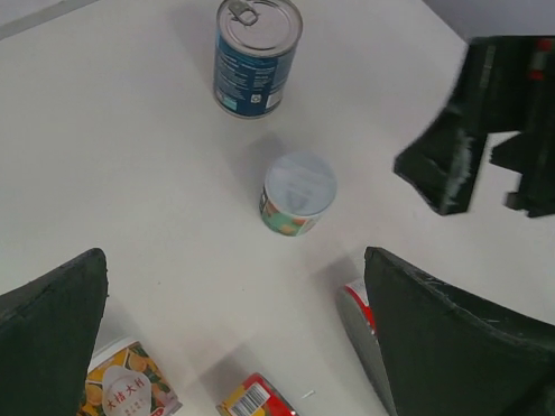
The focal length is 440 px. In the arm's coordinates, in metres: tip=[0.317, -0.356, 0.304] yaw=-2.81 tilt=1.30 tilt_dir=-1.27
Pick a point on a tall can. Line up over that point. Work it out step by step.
Tall can: at (258, 21)
Where the gripper would land: (207, 348)
Offset right in the picture ≈ 0.040 m
Offset up in the picture ≈ 0.296 m
Picture right, in the arm's axes = (cos(yaw), sin(yaw)) = (cos(-2.81), sin(-2.81)) = (-0.946, -0.326)
Picture up, in the arm's axes = (-sin(yaw), cos(yaw)) = (0.326, -0.946)
Move = offset right × picture right + offset up × picture up = 0.040 × (-0.946, -0.326) + 0.296 × (0.326, -0.946) = (0.059, -0.293) m
Target = tip + move = (0.317, -0.356) + (0.059, -0.293) = (0.376, -0.649) m
Length of the move = √(0.059² + (-0.293)²) = 0.299 m
Lined up already (within 0.02 m)? 0.299 ≥ 0.02, so no
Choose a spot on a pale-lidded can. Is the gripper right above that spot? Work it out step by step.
Pale-lidded can: at (301, 182)
Where the gripper would land: (207, 348)
Offset right in the picture ≈ 0.081 m
Offset up in the picture ≈ 0.141 m
Picture right, in the arm's axes = (cos(yaw), sin(yaw)) = (cos(-2.81), sin(-2.81)) = (-0.946, -0.326)
Picture up, in the arm's axes = (-sin(yaw), cos(yaw)) = (0.326, -0.946)
Move = offset right × picture right + offset up × picture up = 0.081 × (-0.946, -0.326) + 0.141 × (0.326, -0.946) = (-0.031, -0.160) m
Target = tip + move = (0.317, -0.356) + (-0.031, -0.160) = (0.286, -0.516) m
Length of the move = √((-0.031)² + (-0.160)²) = 0.163 m
Lined up (within 0.02 m)? 0.163 ≥ 0.02, so no
